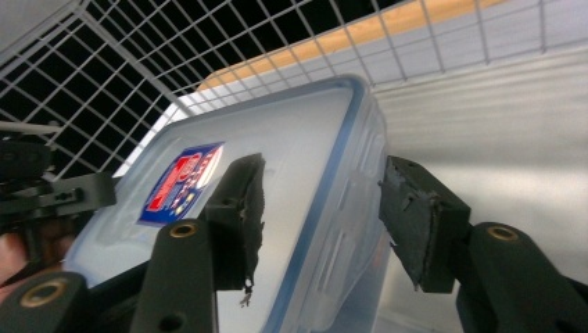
How far away does the spot at x=434, y=118 sit from the point where this was shot? (Unit: millimeters) Answer in JSON.

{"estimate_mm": 182}

What is the direct line distance between the spot at x=526, y=242 and the spot at x=560, y=157? (Unit: millimeters) Answer in JSON.

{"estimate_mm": 95}

What's the length of the vector from the spot at x=477, y=72 to the spot at x=505, y=75? (Unit: millimeters) Answer in JSON.

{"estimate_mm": 17}

Which object lies further away from the lens, the spot at x=505, y=75 or the spot at x=560, y=157? Answer in JSON.

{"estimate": "spot at x=505, y=75"}

